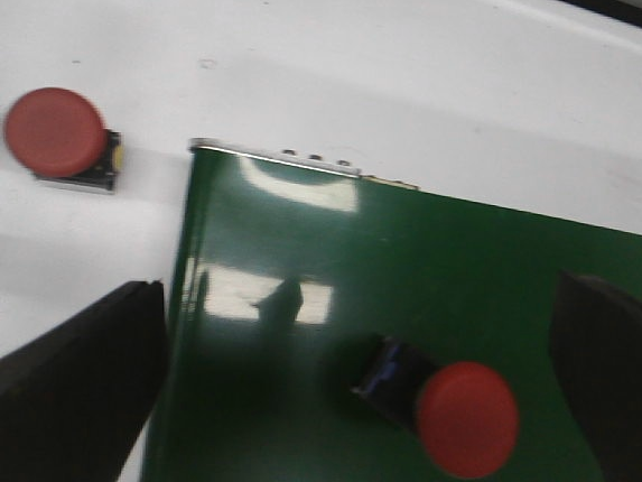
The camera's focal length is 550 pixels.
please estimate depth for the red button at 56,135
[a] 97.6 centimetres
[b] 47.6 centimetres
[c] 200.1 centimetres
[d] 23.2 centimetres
d
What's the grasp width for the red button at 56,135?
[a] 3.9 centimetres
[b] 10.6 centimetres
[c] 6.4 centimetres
a
